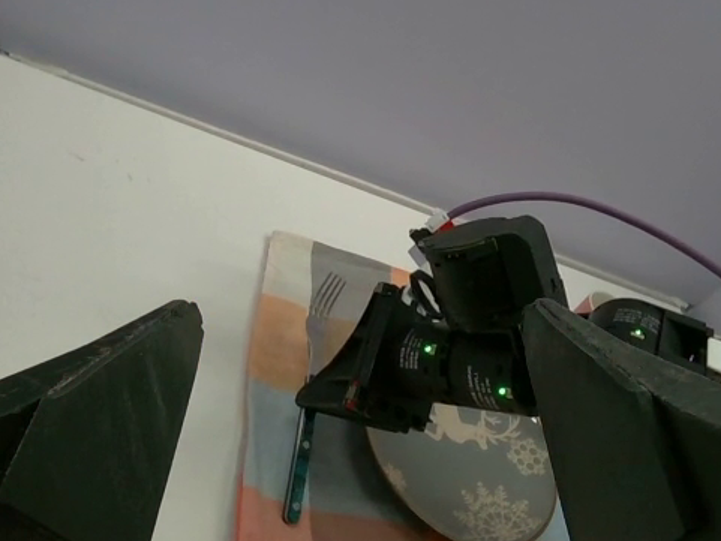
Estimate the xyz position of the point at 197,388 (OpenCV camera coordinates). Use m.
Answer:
(-0.132, 0.095, 0.484)

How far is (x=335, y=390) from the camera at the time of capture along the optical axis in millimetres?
449

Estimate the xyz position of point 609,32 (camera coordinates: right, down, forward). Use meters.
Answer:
(0.306, -0.293, 0.692)

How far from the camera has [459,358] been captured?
37.0cm

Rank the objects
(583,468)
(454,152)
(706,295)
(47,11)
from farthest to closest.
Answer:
1. (706,295)
2. (454,152)
3. (47,11)
4. (583,468)

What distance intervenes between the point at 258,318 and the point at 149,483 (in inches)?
17.39

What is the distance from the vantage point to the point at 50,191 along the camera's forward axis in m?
0.557

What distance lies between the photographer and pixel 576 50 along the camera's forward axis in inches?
27.82

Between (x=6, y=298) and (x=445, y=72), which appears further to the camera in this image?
(x=445, y=72)

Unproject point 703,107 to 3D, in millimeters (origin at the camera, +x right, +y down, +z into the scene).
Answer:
(470, -223, 768)

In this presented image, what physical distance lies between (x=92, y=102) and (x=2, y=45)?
0.433 ft

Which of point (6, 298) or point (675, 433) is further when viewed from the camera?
point (6, 298)

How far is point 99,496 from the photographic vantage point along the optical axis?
0.102 metres

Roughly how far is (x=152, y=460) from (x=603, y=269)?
0.977 m

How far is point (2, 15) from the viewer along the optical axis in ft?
2.175

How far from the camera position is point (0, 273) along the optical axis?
47.5cm

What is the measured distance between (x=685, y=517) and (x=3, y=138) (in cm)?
65.5

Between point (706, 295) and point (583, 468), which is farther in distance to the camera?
point (706, 295)

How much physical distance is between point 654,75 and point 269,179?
51.5cm

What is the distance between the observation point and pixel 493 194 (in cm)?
86.5

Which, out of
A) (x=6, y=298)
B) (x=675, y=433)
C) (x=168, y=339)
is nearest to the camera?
(x=675, y=433)

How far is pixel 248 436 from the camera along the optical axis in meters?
0.469

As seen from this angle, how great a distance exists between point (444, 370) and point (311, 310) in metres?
0.242
